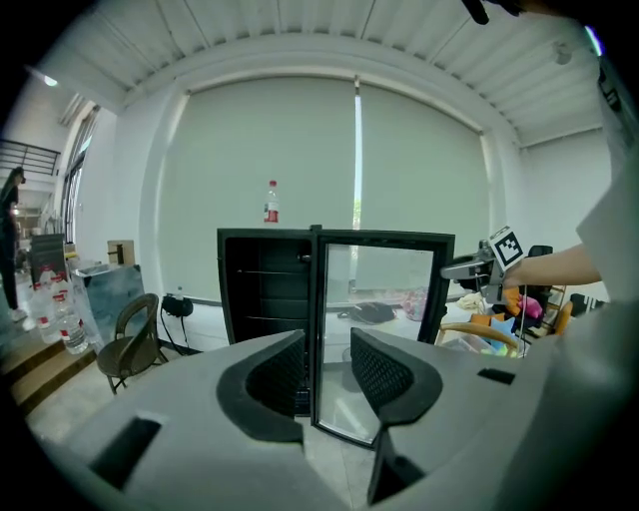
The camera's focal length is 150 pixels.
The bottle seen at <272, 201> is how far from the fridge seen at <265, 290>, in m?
About 0.495 m
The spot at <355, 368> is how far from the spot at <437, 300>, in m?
About 0.326 m
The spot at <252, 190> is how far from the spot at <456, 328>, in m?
About 1.492 m
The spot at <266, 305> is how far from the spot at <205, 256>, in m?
About 0.731 m
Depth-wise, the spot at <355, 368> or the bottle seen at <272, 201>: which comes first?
The spot at <355, 368>
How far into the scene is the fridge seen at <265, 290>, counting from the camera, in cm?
About 82.0 cm
